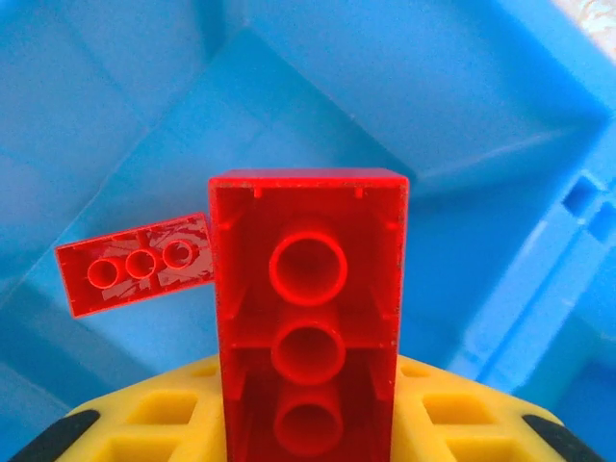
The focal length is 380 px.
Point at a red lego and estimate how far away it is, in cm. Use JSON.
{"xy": [281, 363], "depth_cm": 6.8}
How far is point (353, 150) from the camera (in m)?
0.20
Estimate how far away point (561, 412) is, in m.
0.22
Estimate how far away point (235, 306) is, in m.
0.07
